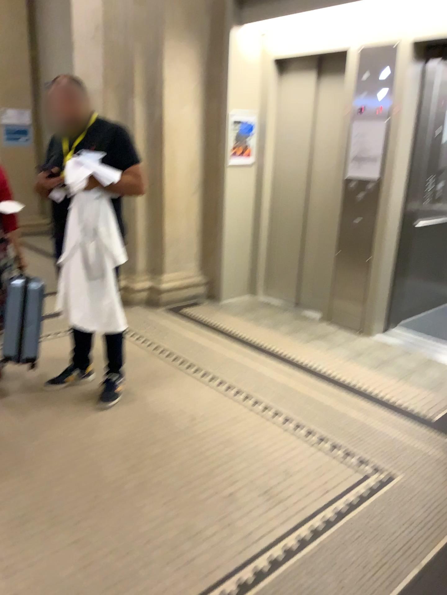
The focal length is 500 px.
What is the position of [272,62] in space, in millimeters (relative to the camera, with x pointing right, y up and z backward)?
(422, 2056, -4379)

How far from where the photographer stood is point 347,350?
3.82 m

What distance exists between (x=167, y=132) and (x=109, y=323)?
7.32 feet

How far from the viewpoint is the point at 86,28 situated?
4.22 m

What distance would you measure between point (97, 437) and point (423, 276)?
3.11m

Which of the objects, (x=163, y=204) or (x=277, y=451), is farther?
(x=163, y=204)

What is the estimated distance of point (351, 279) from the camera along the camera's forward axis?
4082 millimetres

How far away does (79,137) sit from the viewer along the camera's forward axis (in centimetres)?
259

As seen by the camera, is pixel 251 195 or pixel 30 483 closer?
pixel 30 483

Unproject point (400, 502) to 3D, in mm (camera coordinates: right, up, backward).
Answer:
(779, -914, -2199)

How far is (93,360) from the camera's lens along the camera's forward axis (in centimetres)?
344

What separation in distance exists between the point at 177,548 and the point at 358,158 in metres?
3.06

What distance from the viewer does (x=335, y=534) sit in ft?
6.55

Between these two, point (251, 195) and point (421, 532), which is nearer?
point (421, 532)

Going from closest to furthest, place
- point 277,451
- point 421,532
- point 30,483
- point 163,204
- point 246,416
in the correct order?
1. point 421,532
2. point 30,483
3. point 277,451
4. point 246,416
5. point 163,204

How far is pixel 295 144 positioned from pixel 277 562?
353 centimetres

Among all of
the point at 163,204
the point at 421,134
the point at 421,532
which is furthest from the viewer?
the point at 163,204

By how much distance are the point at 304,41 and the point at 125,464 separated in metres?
3.50

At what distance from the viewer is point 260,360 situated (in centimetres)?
361

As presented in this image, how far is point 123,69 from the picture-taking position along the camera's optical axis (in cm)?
417

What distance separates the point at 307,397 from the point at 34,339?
1678 mm

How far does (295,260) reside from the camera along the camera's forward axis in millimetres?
4695

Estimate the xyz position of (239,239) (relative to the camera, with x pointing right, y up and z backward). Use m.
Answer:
(0.15, 0.54, -4.77)
